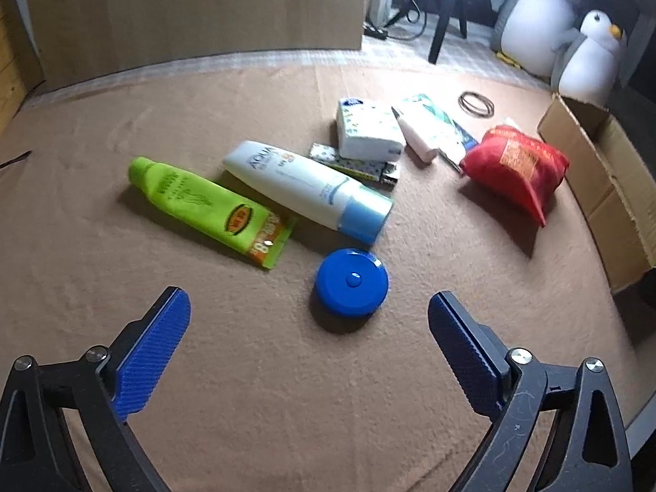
Pulling a string tight with the green tube near [205, 202] as the anchor and the tissue pack as the far end, which way does it stretch in the image, left or right?
(A) left
(B) right
=> B
Pulling the red bag near [514, 168] toward the side edge of the photo it's farthest from: right or left?
(A) left
(B) right
=> A
If a line-scan sensor read this frame column by column starting from the left edge, which would it capture first, the green tube near [205, 202] or the small pink-capped tube near [416, 139]?
(A) the green tube
(B) the small pink-capped tube
=> A
